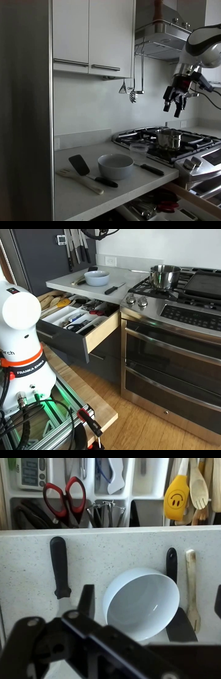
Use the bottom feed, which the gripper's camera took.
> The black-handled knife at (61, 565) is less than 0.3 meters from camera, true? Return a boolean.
false
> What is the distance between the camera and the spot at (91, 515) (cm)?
~53.4 centimeters
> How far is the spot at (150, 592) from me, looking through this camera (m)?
~0.560 meters
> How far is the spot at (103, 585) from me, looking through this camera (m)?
~0.508 meters
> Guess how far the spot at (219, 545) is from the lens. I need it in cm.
~57.8 centimeters
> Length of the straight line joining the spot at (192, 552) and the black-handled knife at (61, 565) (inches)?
~12.5 inches
